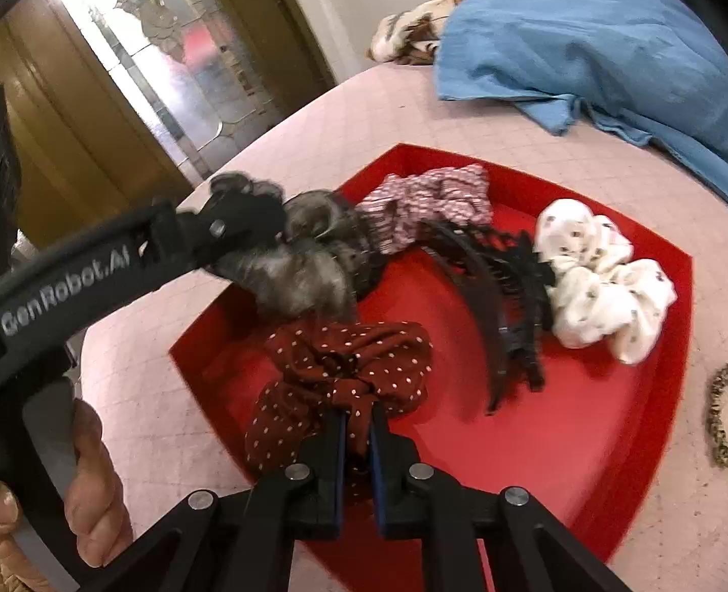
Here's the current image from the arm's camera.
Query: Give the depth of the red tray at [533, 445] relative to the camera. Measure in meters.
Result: 0.11 m
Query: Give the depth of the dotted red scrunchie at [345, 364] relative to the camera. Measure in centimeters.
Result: 13 cm
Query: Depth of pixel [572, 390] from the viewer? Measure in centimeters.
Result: 12 cm
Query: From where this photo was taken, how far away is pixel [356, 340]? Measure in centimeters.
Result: 13 cm
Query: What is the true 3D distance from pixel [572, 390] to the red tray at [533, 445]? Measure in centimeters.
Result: 3 cm
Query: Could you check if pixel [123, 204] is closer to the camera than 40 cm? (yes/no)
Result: no
